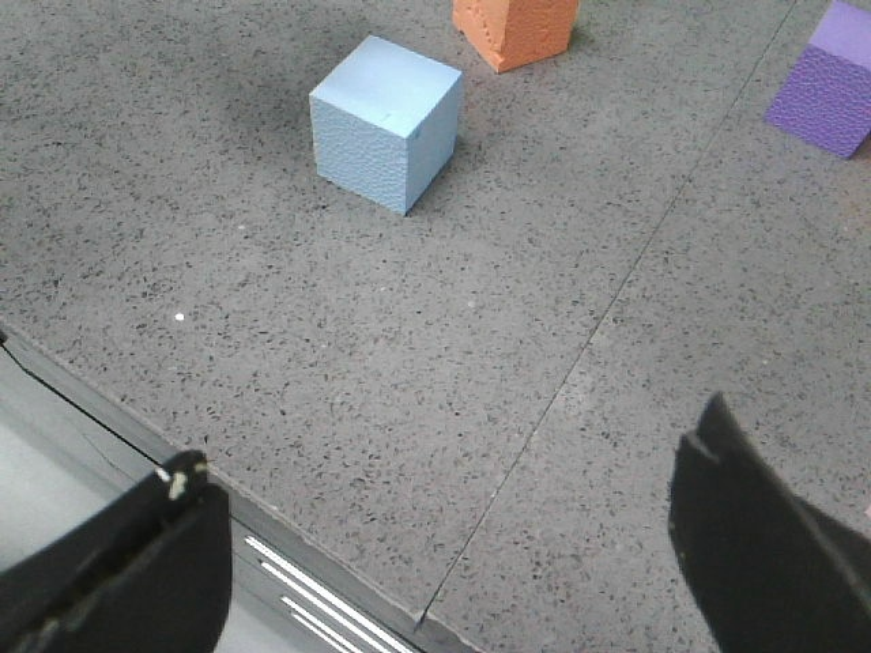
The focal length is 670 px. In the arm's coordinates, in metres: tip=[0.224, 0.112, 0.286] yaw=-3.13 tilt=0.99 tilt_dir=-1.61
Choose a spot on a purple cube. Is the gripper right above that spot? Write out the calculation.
Purple cube: pixel (821, 105)
Where the gripper would land: below the image
Gap right in the image ≈ 0.253 m
Gap up in the image ≈ 0.309 m
Image right, in the arm's axes = (cos(yaw), sin(yaw)) = (cos(-3.13), sin(-3.13)) = (-1.000, -0.012)
Image up, in the arm's axes = (-sin(yaw), cos(yaw)) = (0.012, -1.000)
Move = gap right * image right + gap up * image up = 0.253 * (-1.000, -0.012) + 0.309 * (0.012, -1.000) = (-0.249, -0.312) m
New position = tip + move = (0.224, 0.112) + (-0.249, -0.312) = (-0.025, -0.200) m
Distance to move = sqrt((-0.249)^2 + (-0.312)^2) = 0.399 m
Lined up (within 0.02 m)? 0.399 >= 0.02, so no
